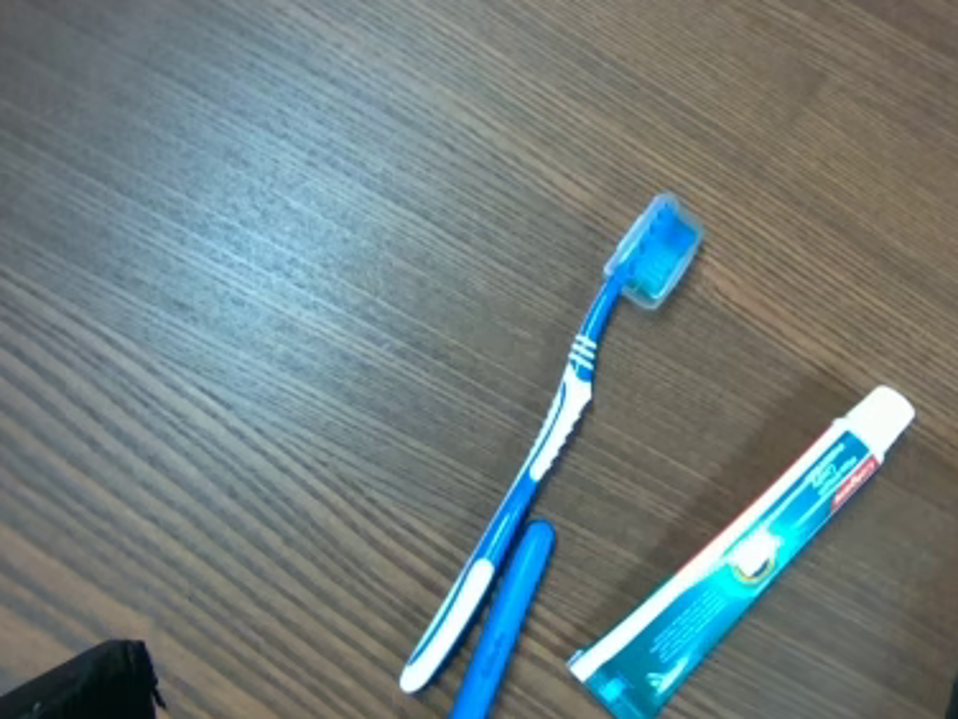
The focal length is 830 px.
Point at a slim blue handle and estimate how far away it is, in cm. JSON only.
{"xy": [518, 582], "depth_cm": 26.8}
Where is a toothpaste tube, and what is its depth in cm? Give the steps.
Pixel: (638, 664)
Edges: (601, 701), (903, 398)
Apparent span = √((903 − 601)² + (701 − 398)²) = 428 px
Physical span ≈ 14.4 cm
Depth = focal length × physical span ÷ apparent span = 830 × 14.4 ÷ 428 = 27.9 cm
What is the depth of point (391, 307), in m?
0.28
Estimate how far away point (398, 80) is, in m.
0.29
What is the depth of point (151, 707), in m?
0.10
